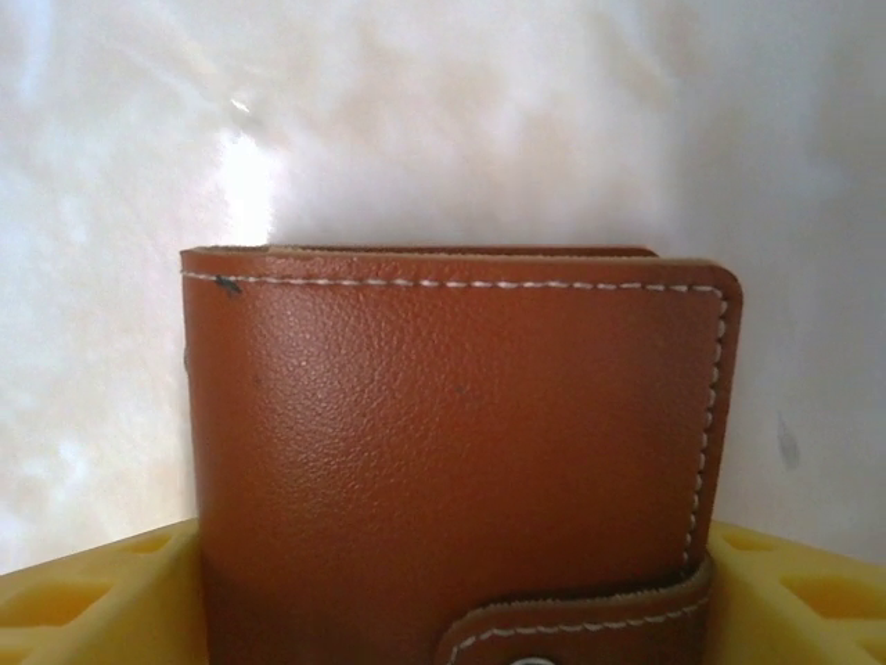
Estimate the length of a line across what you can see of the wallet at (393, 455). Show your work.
Physical size ≈ 6.7 cm
Edges: (194, 455), (720, 455)
Size in pixels = 720 - 194 = 526 px
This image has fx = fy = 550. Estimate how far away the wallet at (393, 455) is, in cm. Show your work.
Depth = focal length × physical size / size in pixels = 550 × 6.7 / 526 = 7.0 cm
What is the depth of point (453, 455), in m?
0.065
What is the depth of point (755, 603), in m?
0.066
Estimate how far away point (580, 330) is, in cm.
6.2
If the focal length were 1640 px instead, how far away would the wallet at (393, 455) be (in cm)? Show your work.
Depth = focal length × physical size / size in pixels = 1640 × 6.7 / 526 = 20.9 cm
